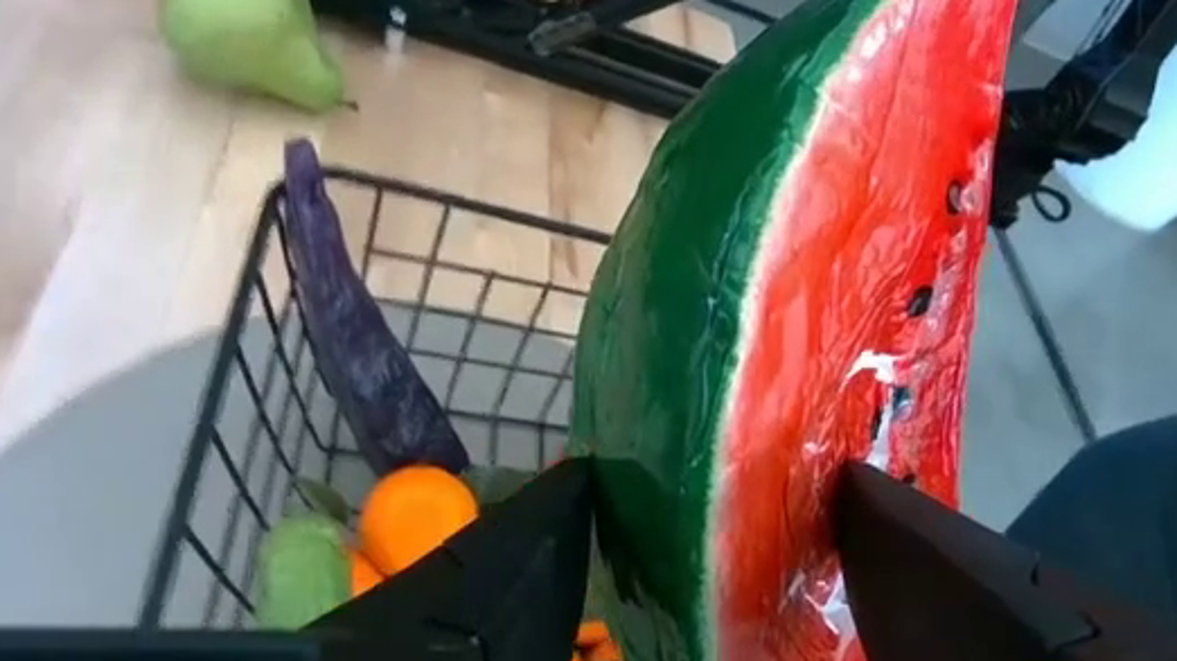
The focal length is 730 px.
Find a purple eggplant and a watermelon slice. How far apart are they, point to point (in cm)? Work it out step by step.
Purple eggplant: at (355, 319), depth: about 28.4 cm
Watermelon slice: at (803, 294), depth: about 8.8 cm
Offset across the image: about 13.4 cm
Depth offset = 28.4 - 8.8 = 19.6 cm
Straight-line distance = sqrt(offset across the image^2 + depth offset^2) = sqrt(13.4^2 + 19.6^2) = 23.7 cm
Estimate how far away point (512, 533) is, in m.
0.077
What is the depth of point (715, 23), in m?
0.721
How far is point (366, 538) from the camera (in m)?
0.287
